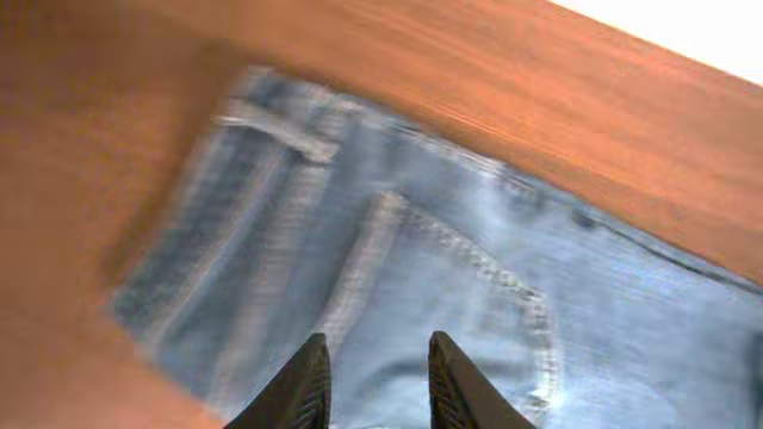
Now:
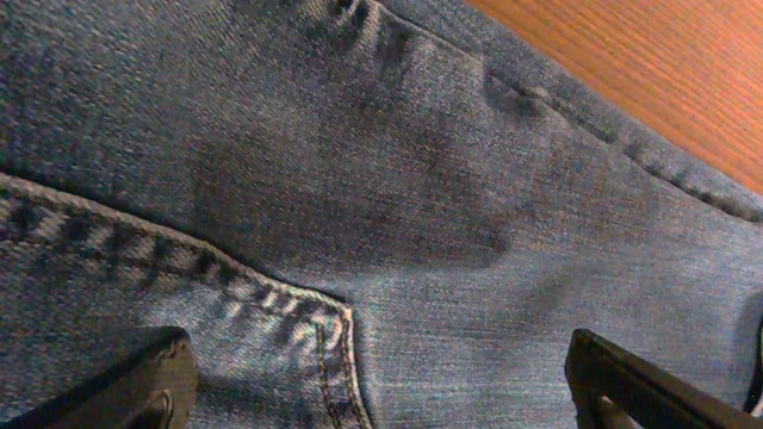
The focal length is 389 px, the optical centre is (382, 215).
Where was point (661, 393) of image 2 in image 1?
on the gripper
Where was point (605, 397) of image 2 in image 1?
on the gripper
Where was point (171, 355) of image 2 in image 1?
on the gripper
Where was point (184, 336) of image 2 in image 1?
on the gripper
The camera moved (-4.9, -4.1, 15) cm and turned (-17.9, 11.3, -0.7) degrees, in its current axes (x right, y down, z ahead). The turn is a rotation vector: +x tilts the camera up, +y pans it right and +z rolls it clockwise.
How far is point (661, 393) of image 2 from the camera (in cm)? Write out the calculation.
Same point in image 1: it moves with the camera, so can't triangulate
Depth ≈ 6.4 cm
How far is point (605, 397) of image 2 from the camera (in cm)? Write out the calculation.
Same point in image 1: it moves with the camera, so can't triangulate
Depth ≈ 8.0 cm
